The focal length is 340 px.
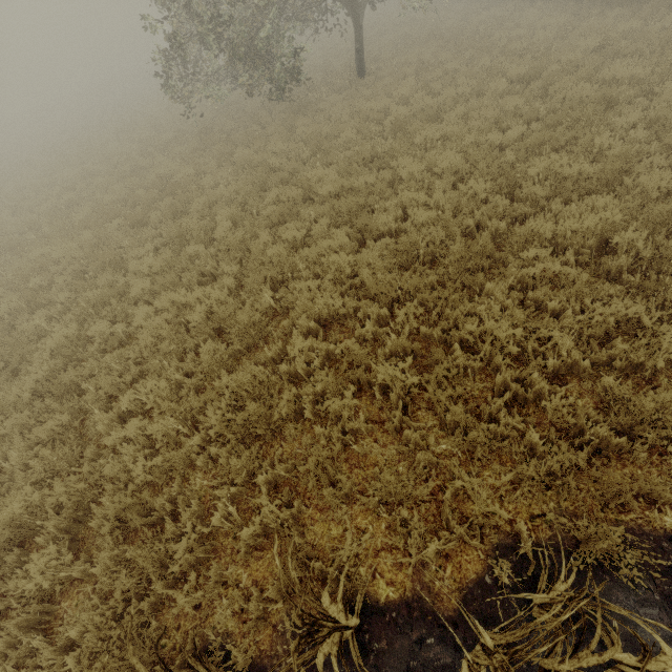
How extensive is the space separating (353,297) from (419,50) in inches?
621

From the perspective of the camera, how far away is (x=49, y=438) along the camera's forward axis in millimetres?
5082

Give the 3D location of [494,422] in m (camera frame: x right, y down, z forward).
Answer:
(1.87, 1.02, 3.97)

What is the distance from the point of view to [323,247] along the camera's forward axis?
22.3 ft

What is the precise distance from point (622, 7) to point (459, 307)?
620 inches

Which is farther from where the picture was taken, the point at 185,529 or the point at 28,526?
the point at 28,526

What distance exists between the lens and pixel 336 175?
27.9 ft

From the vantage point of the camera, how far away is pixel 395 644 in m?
2.94

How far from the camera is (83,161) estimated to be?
18.8 meters

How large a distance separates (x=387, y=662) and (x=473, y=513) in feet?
4.74

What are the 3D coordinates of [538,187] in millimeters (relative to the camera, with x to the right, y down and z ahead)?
(3694, -2715, 6141)

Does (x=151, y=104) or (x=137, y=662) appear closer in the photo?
(x=137, y=662)

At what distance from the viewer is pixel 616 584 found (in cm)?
285

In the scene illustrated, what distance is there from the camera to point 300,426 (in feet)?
14.5

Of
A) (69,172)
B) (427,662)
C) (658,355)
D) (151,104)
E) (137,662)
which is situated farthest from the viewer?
(151,104)

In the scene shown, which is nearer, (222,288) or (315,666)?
(315,666)

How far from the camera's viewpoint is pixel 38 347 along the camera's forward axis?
704 centimetres

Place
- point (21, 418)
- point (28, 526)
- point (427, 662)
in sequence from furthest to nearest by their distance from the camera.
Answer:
point (21, 418) → point (28, 526) → point (427, 662)

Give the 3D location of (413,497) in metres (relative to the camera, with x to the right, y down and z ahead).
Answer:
(0.82, 1.71, 3.57)

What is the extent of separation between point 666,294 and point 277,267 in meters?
5.59

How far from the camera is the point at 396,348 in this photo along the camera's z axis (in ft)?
15.4

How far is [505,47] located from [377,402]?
14.6 m

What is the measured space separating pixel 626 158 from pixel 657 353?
4.57 meters
